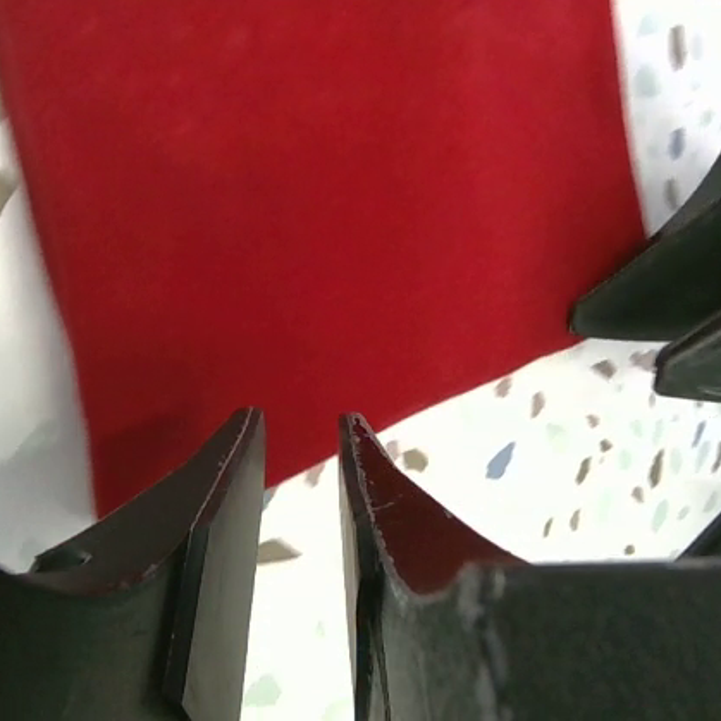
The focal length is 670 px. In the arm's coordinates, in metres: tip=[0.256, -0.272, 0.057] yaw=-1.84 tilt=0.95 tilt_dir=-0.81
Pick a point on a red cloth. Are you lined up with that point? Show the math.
Red cloth: pixel (319, 123)
Where the gripper would land, going straight down: (206, 391)
Error right in the image: about 0.035 m
Error up in the image: about 0.077 m
Image right, in the arm's axes = (cos(yaw), sin(yaw)) = (cos(-1.84), sin(-1.84)) = (-0.266, -0.964)
Image up, in the arm's axes = (-sin(yaw), cos(yaw)) = (0.964, -0.266)
Move = error right * image right + error up * image up = 0.035 * (-0.266, -0.964) + 0.077 * (0.964, -0.266) = (0.065, -0.054) m
Goal = tip + move = (0.256, -0.272) + (0.065, -0.054) = (0.321, -0.326) m
Length of the move = sqrt(0.065^2 + (-0.054)^2) = 0.085 m
Lined up (within 0.02 m)? 0.085 >= 0.02, so no
